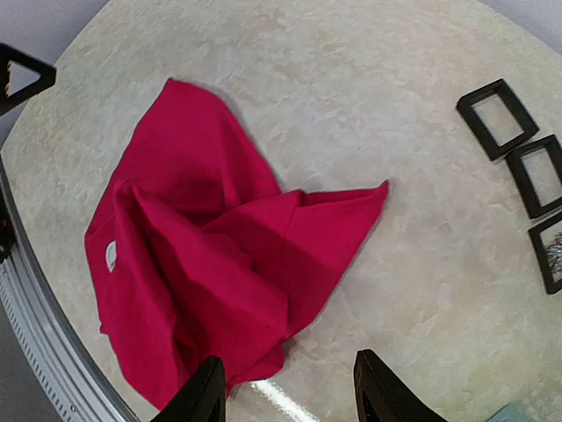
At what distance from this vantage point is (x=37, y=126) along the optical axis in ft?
1.401

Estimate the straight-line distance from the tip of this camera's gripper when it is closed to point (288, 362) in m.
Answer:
0.180

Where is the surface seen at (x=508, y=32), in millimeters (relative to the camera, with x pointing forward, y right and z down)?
(265, 296, -234)

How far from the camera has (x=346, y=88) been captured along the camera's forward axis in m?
0.295

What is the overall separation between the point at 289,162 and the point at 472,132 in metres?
0.192

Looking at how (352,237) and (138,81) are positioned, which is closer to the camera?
(352,237)

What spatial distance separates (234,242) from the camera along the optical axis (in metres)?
0.253

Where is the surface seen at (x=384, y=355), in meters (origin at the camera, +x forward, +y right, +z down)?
(0.235, 0.090, 0.128)

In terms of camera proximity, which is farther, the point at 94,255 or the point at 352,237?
the point at 94,255

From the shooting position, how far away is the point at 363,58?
29.8 cm

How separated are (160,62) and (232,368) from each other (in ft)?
1.295

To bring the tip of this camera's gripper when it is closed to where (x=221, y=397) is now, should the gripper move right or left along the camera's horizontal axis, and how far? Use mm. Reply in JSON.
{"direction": "left", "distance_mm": 22}

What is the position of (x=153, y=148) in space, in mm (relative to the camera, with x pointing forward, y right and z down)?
(327, -154, -75)

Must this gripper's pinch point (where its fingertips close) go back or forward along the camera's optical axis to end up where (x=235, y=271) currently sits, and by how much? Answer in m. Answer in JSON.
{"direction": "forward", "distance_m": 0.105}

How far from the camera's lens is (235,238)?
0.255 metres

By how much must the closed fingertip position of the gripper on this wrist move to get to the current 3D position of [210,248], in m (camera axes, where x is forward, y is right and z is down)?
(0.112, -0.052, -0.027)

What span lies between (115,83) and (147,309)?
1.223ft

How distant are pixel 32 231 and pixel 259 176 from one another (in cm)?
40.2

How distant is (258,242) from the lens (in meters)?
0.253

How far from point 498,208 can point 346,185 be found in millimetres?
154

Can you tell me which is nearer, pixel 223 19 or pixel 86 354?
pixel 86 354

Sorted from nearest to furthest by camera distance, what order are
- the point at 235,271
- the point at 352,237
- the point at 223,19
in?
the point at 235,271
the point at 352,237
the point at 223,19

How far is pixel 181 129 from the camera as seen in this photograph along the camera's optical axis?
321 mm

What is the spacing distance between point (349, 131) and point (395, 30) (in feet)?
0.514

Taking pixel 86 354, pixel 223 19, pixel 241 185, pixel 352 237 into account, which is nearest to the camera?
pixel 352 237

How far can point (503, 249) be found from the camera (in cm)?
22.8

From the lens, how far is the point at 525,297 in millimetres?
212
